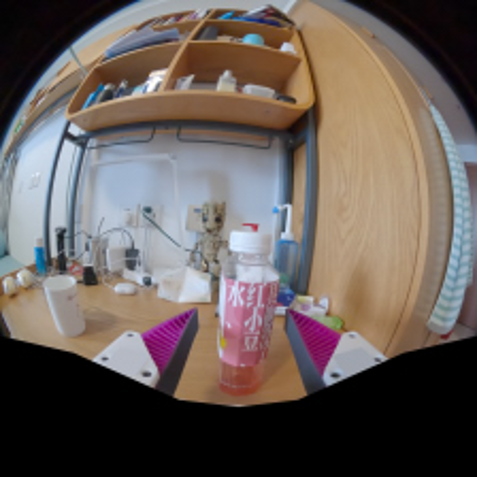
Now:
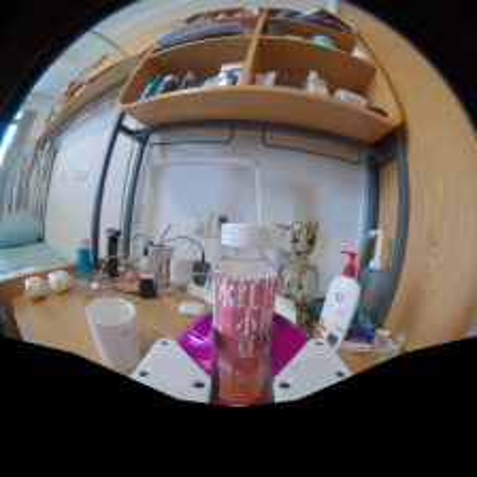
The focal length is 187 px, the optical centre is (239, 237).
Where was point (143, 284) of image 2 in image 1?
[85, 271]
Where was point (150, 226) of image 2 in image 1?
[89, 223]
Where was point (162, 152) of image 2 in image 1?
[99, 154]
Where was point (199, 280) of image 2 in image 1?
[131, 265]
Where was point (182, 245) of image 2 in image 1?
[115, 236]
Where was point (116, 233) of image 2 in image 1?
[62, 230]
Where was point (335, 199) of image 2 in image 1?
[248, 182]
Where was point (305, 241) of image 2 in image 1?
[213, 219]
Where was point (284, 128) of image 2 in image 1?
[197, 124]
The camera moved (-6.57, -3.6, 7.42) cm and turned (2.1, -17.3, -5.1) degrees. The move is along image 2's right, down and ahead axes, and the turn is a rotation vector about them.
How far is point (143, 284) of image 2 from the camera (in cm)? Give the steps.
Match in image 1: (85, 271)
Lens distortion: too large to triangulate
Estimated depth ~ 40.7 cm
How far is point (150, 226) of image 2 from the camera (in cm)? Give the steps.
Match in image 1: (89, 223)
Lens distortion: too large to triangulate
Estimated depth ~ 62.6 cm
